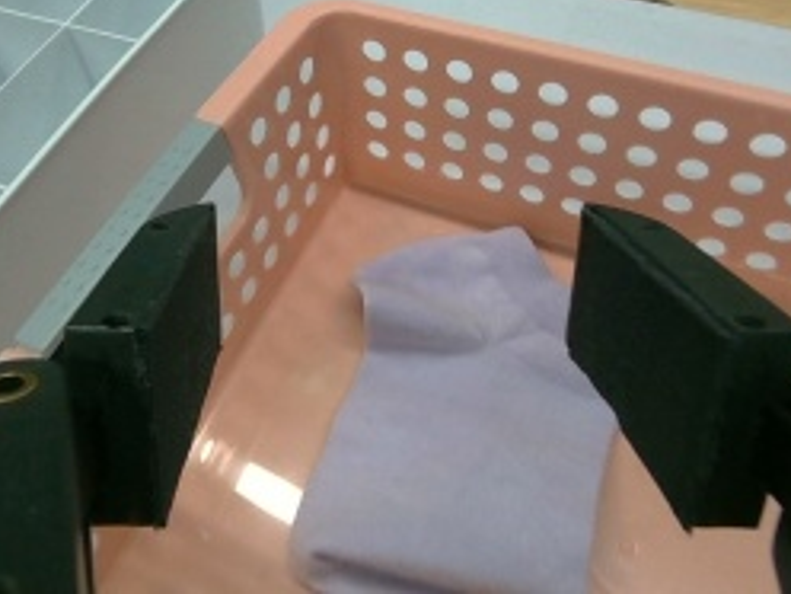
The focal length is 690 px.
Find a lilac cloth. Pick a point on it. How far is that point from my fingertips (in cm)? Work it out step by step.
Where the fingertips would meet: at (390, 264), depth ≈ 11.2 cm
Lilac cloth: at (448, 506), depth ≈ 18.7 cm
Forward = object depth - fingertip depth = 18.7 - 11.2 = 7.5 cm
Right of the fingertips ≈ 2.2 cm
Down from the fingertips ≈ 7.1 cm
Total distance = √(forward² + right² + down²) = √(7.5² + 2.2² + 7.1²) = 10.6 cm
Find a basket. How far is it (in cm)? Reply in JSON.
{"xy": [419, 126], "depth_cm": 24.7}
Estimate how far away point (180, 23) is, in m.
0.248
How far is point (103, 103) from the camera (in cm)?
22.3
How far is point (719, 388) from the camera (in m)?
0.070
